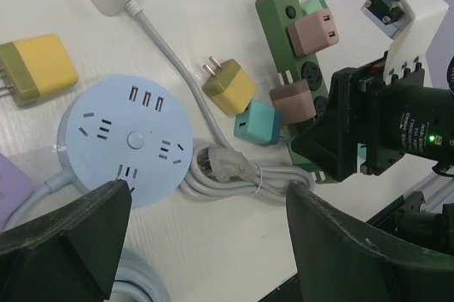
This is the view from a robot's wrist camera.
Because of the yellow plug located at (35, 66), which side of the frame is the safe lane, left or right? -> right
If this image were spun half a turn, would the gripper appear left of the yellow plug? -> yes
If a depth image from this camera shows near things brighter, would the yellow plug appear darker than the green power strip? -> no
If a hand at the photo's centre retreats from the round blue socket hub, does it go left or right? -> right
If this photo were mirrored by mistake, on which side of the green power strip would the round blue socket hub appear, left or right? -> right
